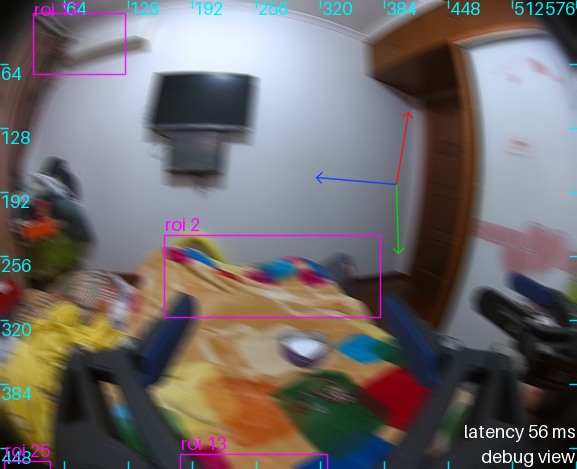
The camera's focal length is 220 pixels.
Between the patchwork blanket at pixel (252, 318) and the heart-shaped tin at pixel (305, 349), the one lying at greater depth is the patchwork blanket.
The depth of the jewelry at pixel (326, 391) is 0.31 m.
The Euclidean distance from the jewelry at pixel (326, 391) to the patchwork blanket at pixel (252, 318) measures 0.26 m.
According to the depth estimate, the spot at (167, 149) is 1.30 m from the camera.
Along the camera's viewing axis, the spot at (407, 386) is 0.29 m out.
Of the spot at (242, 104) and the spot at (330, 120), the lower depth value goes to the spot at (242, 104).
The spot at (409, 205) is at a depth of 2.08 m.
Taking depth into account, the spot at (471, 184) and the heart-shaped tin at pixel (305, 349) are 1.17 m apart.
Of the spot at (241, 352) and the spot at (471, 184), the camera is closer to the spot at (241, 352).
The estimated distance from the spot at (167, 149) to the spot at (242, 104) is 0.60 m.
